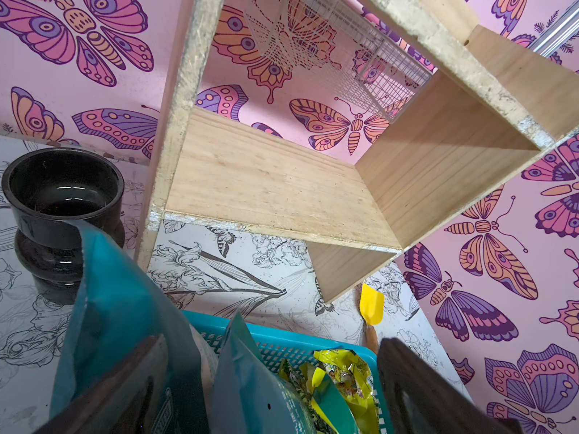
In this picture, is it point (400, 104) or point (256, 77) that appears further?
point (400, 104)

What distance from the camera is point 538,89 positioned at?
302 mm

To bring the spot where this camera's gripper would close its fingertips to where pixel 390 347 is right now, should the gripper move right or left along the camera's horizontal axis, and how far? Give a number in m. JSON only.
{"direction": "right", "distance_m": 0.043}

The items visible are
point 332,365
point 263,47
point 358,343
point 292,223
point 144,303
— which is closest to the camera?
point 144,303

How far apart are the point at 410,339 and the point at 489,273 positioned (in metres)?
0.26

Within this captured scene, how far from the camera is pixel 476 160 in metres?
0.34

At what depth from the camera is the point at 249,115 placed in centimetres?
52.3

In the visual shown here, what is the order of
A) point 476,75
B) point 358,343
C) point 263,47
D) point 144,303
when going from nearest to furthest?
point 144,303
point 476,75
point 263,47
point 358,343

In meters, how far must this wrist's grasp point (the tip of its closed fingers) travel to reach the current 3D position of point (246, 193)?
0.21

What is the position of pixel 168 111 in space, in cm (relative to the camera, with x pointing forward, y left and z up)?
(15.4, 8.0, 6.5)

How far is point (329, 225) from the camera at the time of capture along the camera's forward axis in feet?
1.12

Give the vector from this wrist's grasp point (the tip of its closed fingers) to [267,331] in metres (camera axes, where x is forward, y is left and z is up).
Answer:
(0.219, 0.023, -0.088)

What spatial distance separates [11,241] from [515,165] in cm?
65.9

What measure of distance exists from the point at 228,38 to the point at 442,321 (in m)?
0.85

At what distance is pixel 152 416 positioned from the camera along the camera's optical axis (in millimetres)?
81

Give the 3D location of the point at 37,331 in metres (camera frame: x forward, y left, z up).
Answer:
(0.276, 0.305, -0.130)

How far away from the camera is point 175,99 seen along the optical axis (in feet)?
0.48

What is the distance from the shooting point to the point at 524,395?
0.59 m

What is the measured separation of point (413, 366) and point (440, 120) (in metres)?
0.40

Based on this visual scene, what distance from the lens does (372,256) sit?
17.67 inches

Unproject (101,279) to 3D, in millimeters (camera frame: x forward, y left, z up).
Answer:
(110, 89, -28)

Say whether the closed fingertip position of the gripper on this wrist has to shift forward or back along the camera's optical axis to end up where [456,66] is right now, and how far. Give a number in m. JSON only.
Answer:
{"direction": "forward", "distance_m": 0.087}

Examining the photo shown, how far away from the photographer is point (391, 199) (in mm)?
436

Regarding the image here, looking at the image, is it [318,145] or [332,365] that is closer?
[332,365]

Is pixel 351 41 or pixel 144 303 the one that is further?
pixel 351 41

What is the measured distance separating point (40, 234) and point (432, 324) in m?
0.89

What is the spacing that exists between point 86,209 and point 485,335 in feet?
2.88
